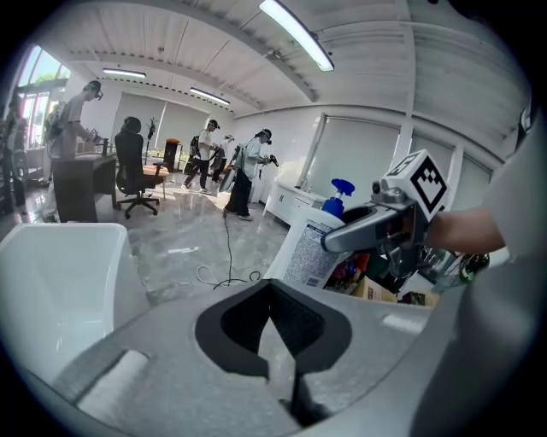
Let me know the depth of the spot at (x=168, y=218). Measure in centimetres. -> roughly 151.4 centimetres
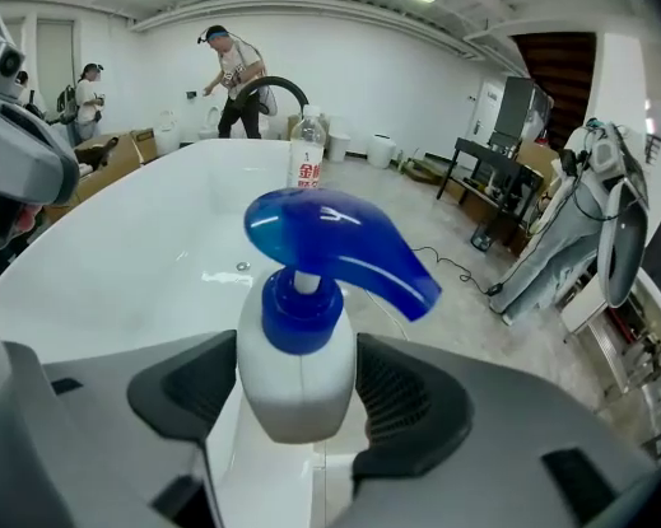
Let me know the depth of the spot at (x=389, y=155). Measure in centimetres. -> roughly 309.1 centimetres
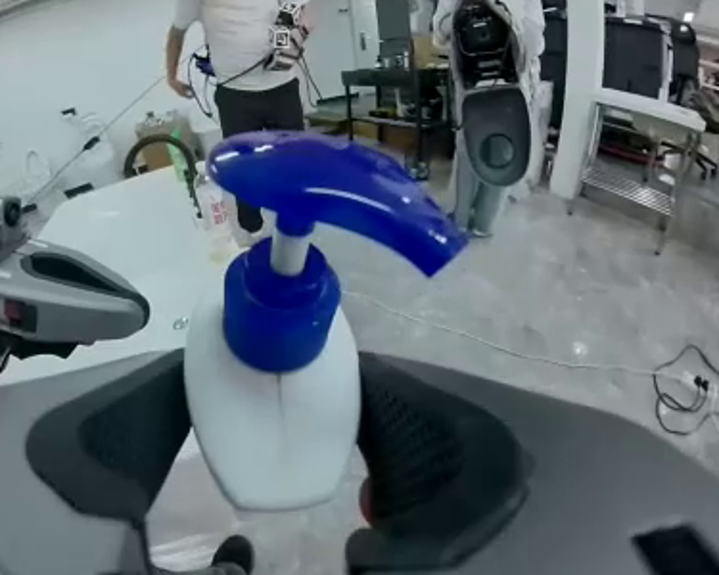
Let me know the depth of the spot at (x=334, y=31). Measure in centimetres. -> roughly 357.6 centimetres
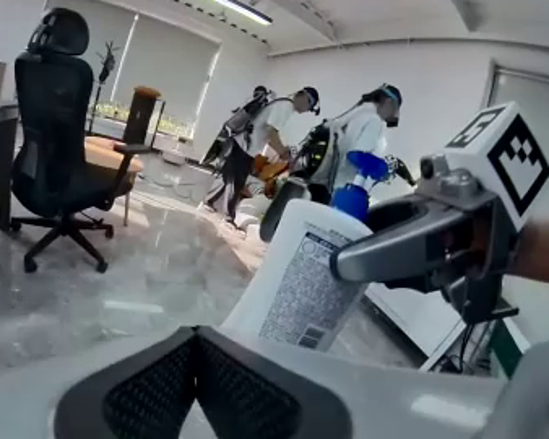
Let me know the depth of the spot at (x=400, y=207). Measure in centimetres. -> roughly 23.1 centimetres
